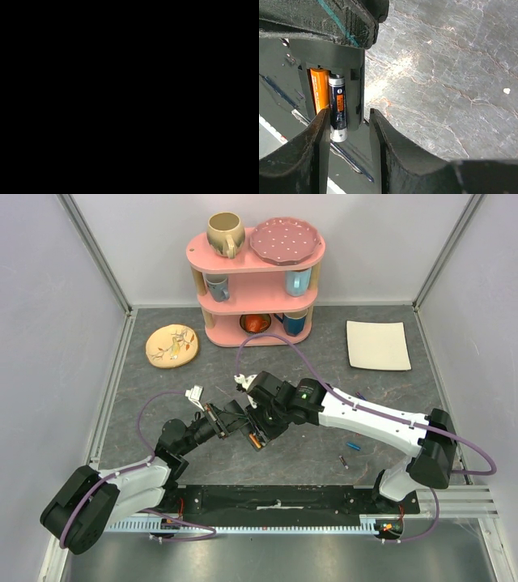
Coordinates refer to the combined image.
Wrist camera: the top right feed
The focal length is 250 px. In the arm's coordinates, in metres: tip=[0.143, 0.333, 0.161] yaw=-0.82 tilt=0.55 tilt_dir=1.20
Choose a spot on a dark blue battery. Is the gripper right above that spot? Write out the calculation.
Dark blue battery: at (336, 104)
Where the gripper would land: (349, 113)
Error right in the image ≈ -0.007 m
Error up in the image ≈ 0.008 m
Image right, in the arm's axes = (cos(yaw), sin(yaw)) = (cos(-0.82), sin(-0.82)) = (0.682, -0.731)
Image up, in the arm's axes = (-sin(yaw), cos(yaw)) = (0.731, 0.682)
Move = error right × image right + error up × image up = -0.007 × (0.682, -0.731) + 0.008 × (0.731, 0.682) = (0.001, 0.011) m
Target = tip + move = (0.143, 0.333) + (0.001, 0.011) = (0.144, 0.344) m
Length of the move = √(0.001² + 0.011²) = 0.011 m
Lined up (within 0.02 m)? 0.011 < 0.02, so yes
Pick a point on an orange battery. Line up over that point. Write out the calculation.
Orange battery: at (319, 91)
Where the gripper would land: (349, 113)
Error right in the image ≈ -0.016 m
Error up in the image ≈ 0.015 m
Image right, in the arm's axes = (cos(yaw), sin(yaw)) = (cos(-0.82), sin(-0.82)) = (0.682, -0.731)
Image up, in the arm's axes = (-sin(yaw), cos(yaw)) = (0.731, 0.682)
Move = error right × image right + error up × image up = -0.016 × (0.682, -0.731) + 0.015 × (0.731, 0.682) = (0.000, 0.022) m
Target = tip + move = (0.143, 0.333) + (0.000, 0.022) = (0.143, 0.355) m
Length of the move = √(0.000² + 0.022²) = 0.022 m
Already lined up (within 0.02 m)? 0.022 ≥ 0.02, so no
